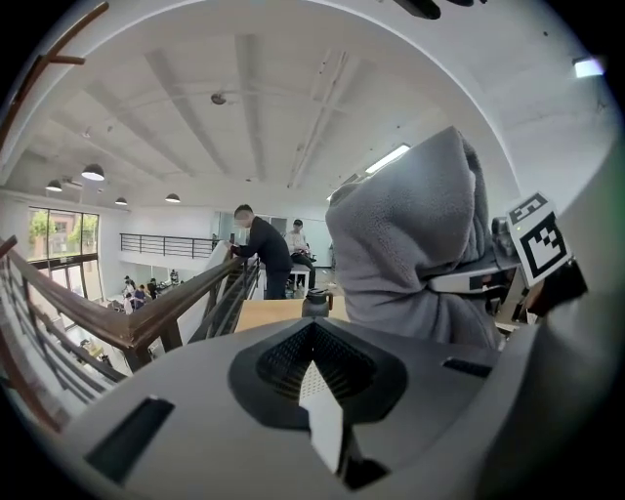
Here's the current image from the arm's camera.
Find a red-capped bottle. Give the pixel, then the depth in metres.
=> I'd need a view that shows the red-capped bottle, and this one doesn't.
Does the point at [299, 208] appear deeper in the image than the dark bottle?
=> yes
